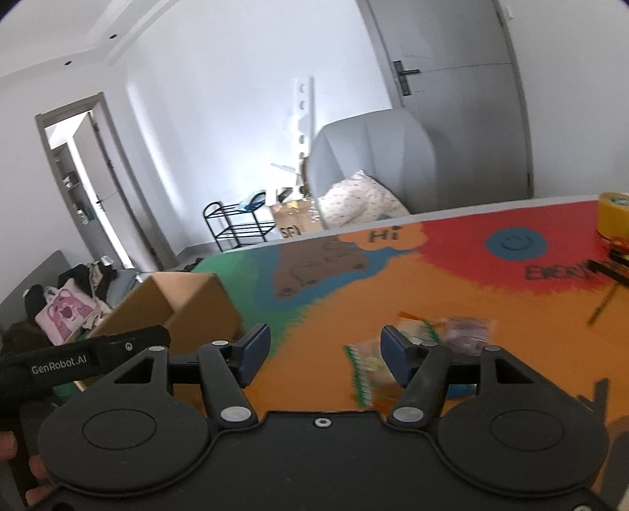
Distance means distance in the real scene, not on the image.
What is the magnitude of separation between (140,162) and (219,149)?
98.9 centimetres

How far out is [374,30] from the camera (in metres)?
1.368

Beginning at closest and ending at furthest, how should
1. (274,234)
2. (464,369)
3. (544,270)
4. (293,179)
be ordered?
(464,369)
(544,270)
(293,179)
(274,234)

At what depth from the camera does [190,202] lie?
255.9cm

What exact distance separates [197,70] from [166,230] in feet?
5.302

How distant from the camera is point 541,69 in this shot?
91.0 cm

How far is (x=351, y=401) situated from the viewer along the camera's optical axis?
24.5 centimetres

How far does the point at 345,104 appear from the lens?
170.8cm

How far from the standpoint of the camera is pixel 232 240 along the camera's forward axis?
2615mm

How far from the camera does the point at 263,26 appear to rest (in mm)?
1505

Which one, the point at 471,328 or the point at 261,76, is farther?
the point at 261,76

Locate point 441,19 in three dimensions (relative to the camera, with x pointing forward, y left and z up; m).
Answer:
(1.202, -0.703, 1.429)

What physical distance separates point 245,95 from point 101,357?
2.162m

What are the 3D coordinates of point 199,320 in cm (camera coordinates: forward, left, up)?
(29.3, 13.5, -6.6)

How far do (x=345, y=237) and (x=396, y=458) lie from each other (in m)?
0.494

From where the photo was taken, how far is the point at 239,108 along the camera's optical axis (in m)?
1.911

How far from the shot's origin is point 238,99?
6.139ft

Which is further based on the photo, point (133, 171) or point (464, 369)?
point (133, 171)

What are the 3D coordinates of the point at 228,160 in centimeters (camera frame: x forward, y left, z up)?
(218.6, 77.0, 79.9)

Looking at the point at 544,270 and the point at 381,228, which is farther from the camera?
the point at 381,228

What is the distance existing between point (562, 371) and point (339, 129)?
104.7 cm

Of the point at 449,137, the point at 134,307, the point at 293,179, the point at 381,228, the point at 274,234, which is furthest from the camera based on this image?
the point at 274,234

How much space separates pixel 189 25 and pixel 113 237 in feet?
8.754
